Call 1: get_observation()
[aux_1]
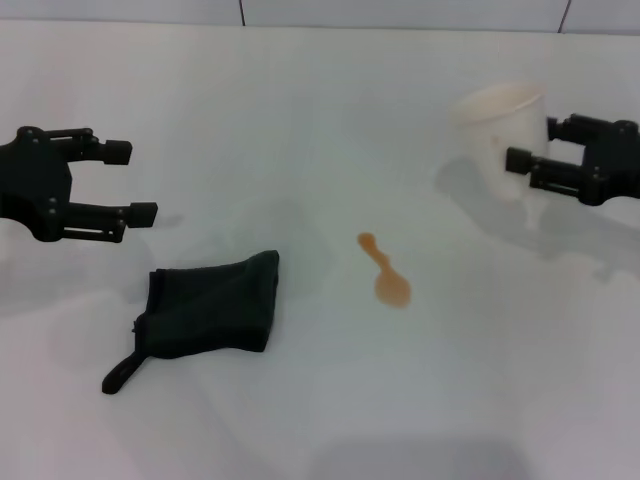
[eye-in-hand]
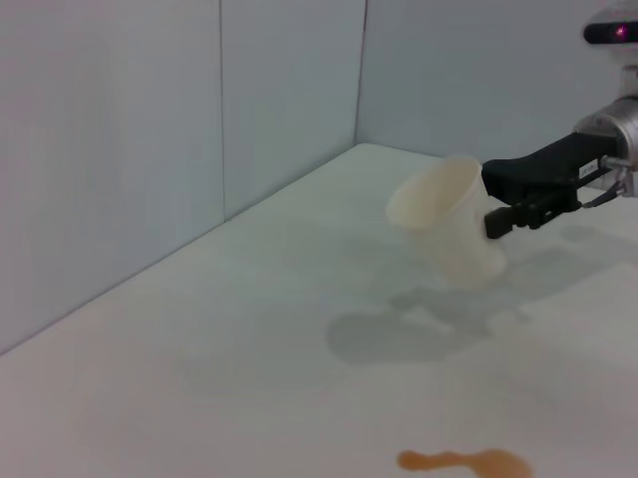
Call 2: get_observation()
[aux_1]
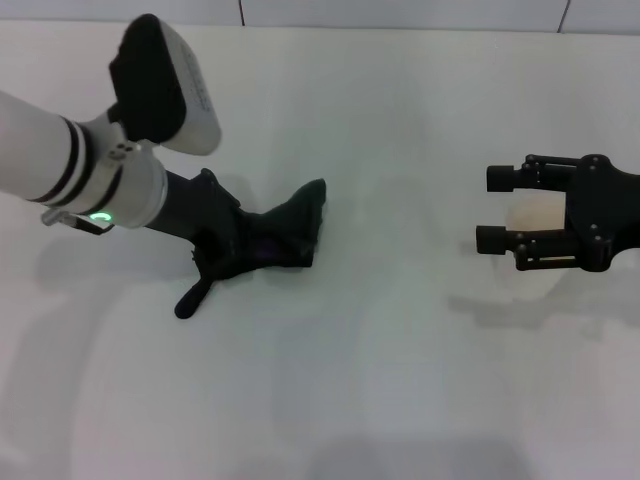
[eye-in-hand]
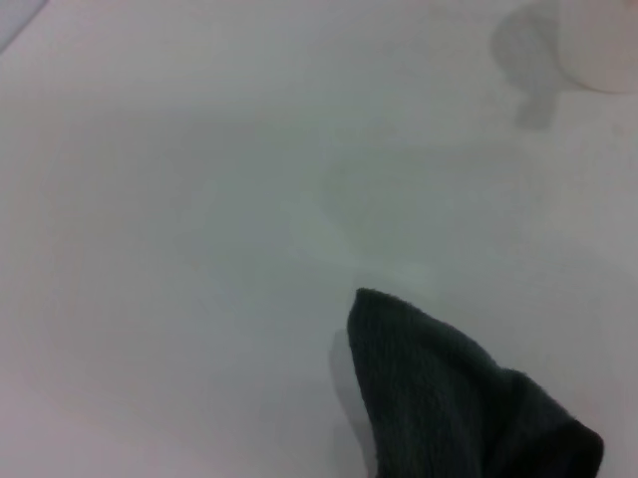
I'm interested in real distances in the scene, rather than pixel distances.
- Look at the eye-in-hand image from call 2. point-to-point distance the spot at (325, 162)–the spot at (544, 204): 103 mm.
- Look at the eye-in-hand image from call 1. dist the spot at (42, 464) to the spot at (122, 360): 107 mm.
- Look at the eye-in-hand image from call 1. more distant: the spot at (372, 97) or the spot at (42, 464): The spot at (372, 97).
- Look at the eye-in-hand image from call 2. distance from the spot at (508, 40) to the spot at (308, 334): 200 mm.
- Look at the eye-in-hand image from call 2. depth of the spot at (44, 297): 277 mm.
